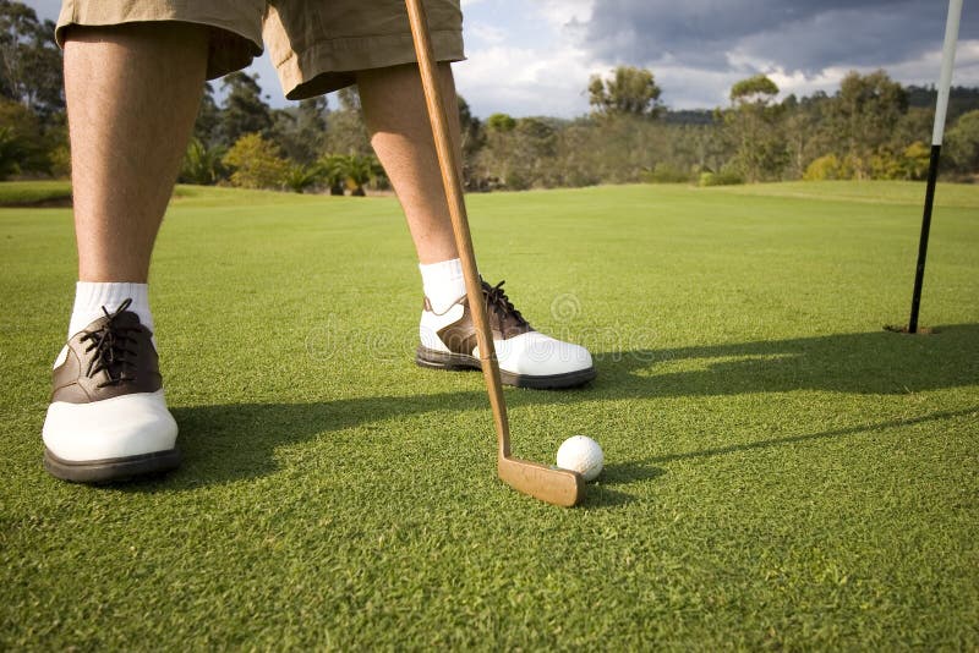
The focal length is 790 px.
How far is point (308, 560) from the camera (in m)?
0.637
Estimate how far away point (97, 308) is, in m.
0.873
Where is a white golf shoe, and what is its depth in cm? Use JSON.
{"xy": [508, 344], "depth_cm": 110.5}
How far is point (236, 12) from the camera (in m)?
0.868
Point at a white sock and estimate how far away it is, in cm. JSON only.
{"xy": [109, 302], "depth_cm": 87.9}
